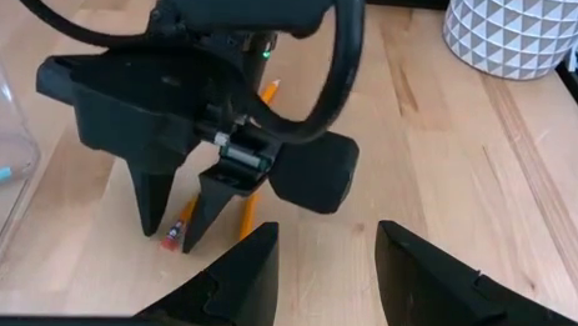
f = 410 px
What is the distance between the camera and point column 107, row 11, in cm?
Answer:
43.5 cm
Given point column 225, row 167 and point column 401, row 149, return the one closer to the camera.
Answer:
Point column 225, row 167
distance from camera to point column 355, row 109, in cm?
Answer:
36.4 cm
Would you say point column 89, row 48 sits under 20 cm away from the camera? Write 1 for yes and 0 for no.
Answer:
0
